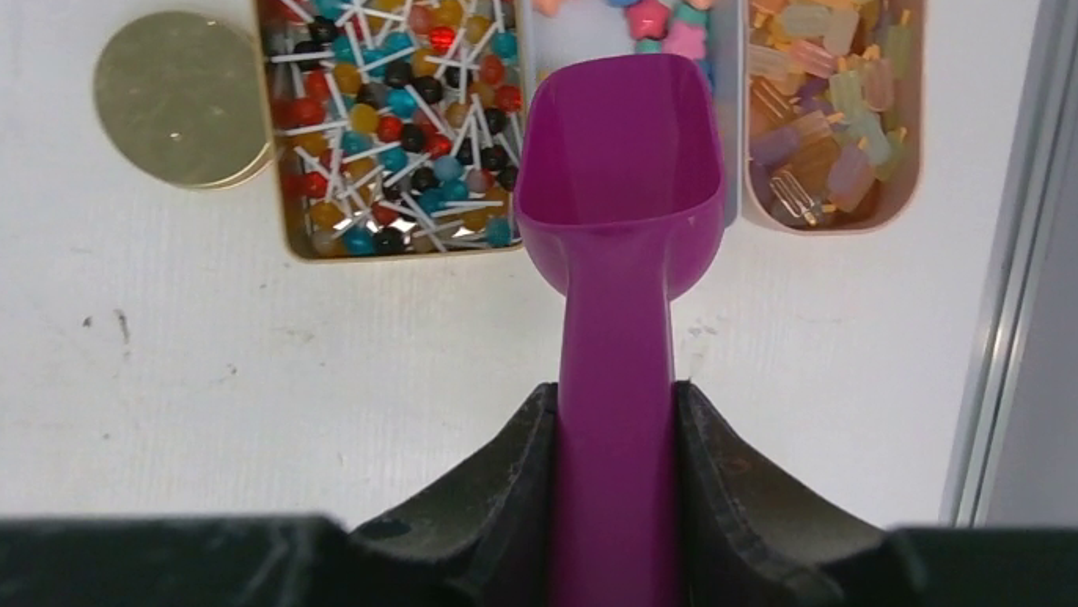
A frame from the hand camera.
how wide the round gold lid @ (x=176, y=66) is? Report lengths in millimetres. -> 76mm
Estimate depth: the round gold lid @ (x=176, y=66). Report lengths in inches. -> 12.6in
